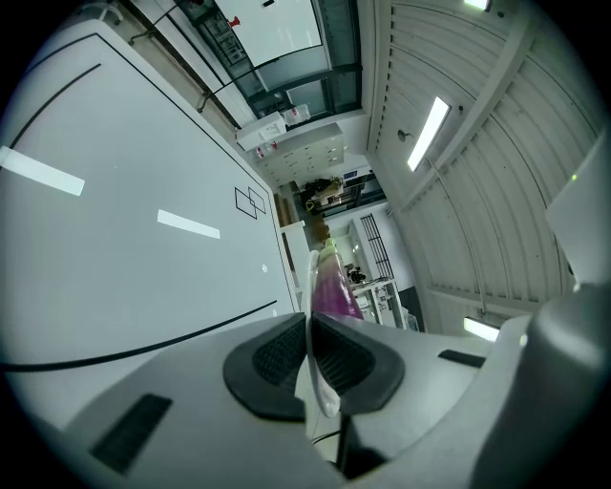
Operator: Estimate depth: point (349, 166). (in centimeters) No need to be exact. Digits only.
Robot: 378
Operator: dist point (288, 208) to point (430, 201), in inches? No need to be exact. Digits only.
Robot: 114
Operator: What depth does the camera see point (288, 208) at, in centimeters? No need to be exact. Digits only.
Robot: 330
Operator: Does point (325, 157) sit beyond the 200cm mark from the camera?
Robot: yes
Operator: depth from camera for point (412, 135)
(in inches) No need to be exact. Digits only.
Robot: 68
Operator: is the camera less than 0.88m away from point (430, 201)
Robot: no
